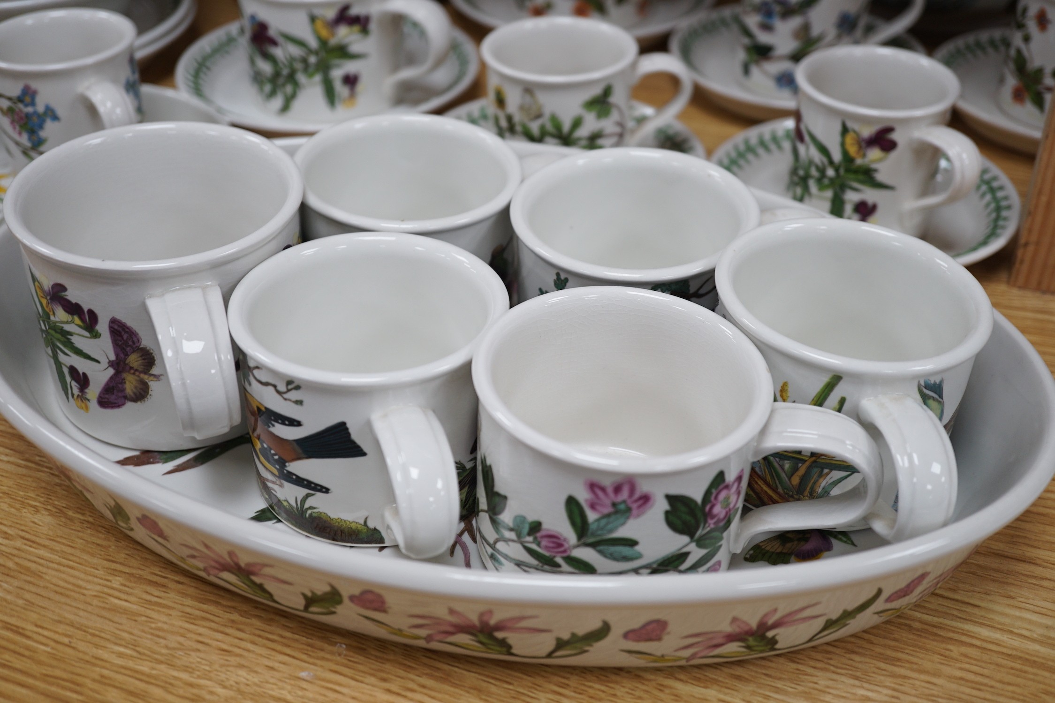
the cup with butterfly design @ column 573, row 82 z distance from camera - 58.8 cm
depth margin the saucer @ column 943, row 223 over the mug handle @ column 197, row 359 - 18.0 cm
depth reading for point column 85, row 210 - 50.6 cm
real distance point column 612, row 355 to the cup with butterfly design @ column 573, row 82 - 17.0 cm
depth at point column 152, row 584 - 44.5 cm
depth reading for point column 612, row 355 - 45.9 cm
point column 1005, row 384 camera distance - 46.5 cm
